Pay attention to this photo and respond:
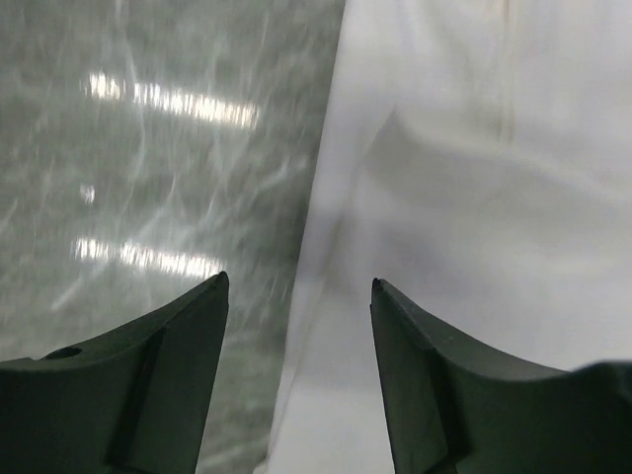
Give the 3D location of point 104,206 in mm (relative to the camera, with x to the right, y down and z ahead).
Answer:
(-104, -16, 189)

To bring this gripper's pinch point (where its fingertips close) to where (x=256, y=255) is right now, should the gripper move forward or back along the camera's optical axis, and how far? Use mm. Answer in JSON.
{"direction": "forward", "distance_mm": 53}

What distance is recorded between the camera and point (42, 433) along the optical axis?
0.055 meters

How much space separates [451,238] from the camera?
208 mm

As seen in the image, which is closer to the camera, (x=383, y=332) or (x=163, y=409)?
(x=163, y=409)

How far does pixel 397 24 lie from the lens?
17.8 cm

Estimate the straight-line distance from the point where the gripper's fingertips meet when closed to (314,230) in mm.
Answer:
57

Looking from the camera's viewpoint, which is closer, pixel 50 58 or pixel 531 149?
pixel 50 58

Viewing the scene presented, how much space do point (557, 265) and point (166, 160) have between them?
0.717 ft

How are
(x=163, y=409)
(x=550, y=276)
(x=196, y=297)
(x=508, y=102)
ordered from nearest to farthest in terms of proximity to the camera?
(x=163, y=409), (x=196, y=297), (x=508, y=102), (x=550, y=276)

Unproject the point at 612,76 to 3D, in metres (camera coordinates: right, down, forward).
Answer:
(0.150, -0.082, 0.192)

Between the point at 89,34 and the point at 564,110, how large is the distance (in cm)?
22.9

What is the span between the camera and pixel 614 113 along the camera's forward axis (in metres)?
0.197

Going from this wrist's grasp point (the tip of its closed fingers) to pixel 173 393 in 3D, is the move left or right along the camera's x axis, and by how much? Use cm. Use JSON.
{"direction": "left", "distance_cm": 2.9}

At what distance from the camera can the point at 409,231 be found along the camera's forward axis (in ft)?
0.674

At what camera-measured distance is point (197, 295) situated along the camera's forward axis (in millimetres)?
119

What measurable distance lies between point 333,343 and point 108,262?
128 millimetres

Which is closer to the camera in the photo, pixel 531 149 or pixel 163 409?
pixel 163 409

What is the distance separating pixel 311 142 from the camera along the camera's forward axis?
189 mm

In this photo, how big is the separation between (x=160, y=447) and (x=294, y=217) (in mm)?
128

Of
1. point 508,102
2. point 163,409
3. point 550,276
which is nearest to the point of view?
point 163,409

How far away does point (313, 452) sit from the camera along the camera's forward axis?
239 millimetres

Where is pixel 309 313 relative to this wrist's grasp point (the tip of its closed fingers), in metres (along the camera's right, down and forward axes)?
(0.003, 0.023, 0.064)

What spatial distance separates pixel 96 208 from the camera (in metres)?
0.189

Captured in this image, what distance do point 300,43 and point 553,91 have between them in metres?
0.128

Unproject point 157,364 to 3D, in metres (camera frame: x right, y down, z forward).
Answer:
(-0.035, 0.028, 0.086)

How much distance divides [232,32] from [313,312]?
14.5 cm
